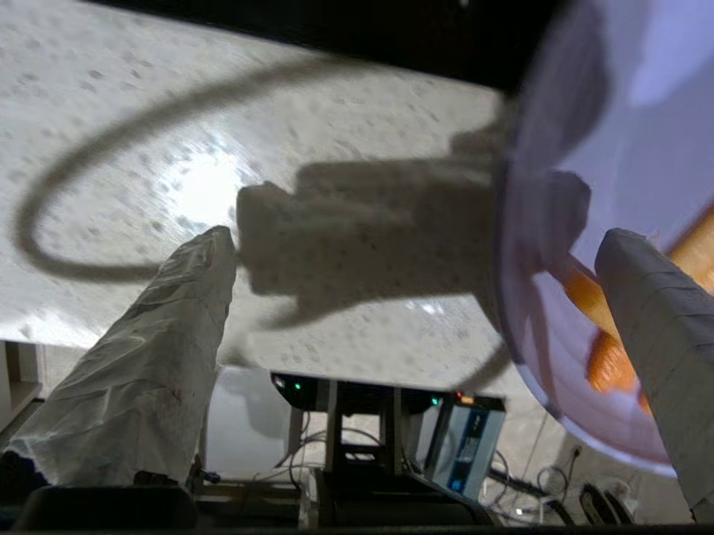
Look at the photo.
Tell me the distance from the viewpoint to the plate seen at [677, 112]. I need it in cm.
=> 13.3 centimetres
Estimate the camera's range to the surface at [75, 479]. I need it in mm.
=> 63 millimetres
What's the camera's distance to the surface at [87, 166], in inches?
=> 5.4 inches
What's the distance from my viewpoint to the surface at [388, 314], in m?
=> 0.160 metres
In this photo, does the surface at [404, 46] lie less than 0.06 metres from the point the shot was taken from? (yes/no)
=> no
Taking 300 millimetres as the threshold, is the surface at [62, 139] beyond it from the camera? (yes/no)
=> no
